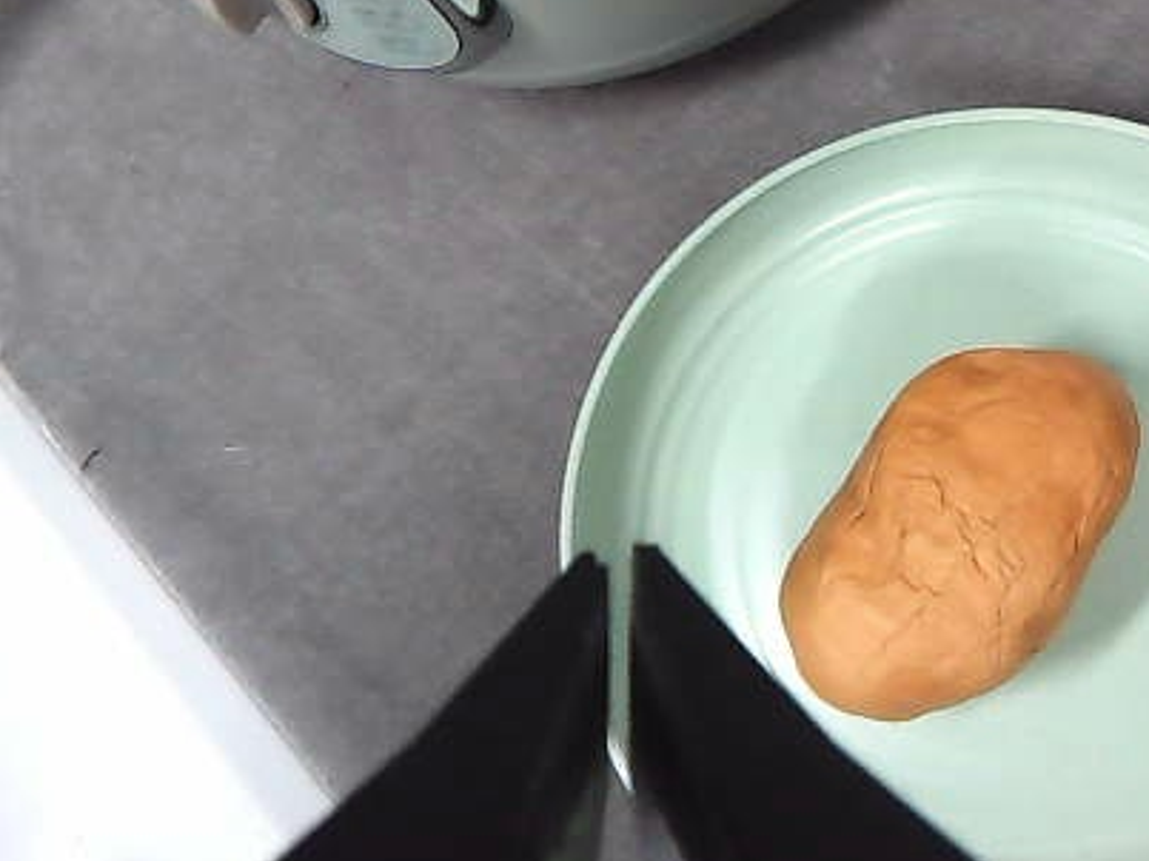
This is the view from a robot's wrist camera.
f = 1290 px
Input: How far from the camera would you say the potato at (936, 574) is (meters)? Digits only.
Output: 0.258
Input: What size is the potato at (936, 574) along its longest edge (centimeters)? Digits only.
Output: 8.8
